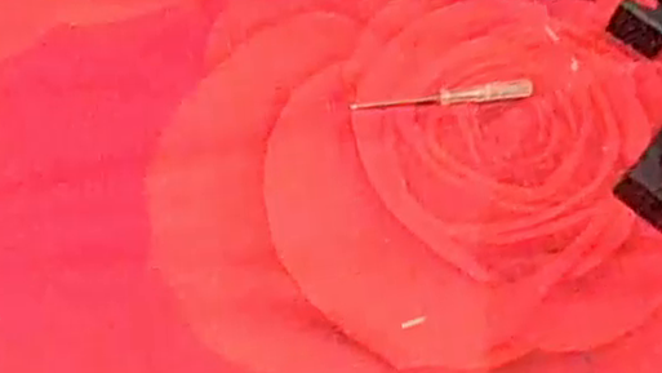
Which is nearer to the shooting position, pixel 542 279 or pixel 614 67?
pixel 542 279

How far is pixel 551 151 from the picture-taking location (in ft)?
1.432

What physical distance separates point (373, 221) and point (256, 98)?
0.080m

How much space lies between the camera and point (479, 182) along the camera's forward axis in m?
0.425

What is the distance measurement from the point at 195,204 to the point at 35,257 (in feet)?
0.239

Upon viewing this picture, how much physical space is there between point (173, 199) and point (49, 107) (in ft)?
0.249

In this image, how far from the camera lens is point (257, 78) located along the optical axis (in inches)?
16.99

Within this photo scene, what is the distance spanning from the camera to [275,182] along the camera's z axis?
0.413 m

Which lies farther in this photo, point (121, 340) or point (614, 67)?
point (614, 67)

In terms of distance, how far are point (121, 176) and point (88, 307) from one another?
60 mm

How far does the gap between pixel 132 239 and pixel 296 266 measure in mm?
74

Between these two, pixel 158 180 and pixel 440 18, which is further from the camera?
pixel 440 18

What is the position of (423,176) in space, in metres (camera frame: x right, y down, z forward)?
(0.043, -0.005, 0.424)

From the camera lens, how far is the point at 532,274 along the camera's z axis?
41.1cm

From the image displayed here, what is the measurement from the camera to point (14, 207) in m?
0.406

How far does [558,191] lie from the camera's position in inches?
16.85

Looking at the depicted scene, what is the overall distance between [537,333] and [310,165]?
0.410 ft

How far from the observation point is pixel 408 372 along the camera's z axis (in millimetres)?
386

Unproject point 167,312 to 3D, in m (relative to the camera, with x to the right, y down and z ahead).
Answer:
(-0.070, 0.054, 0.392)

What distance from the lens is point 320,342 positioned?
1.270 ft

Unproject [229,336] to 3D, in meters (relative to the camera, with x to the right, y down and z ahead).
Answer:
(-0.043, 0.063, 0.388)
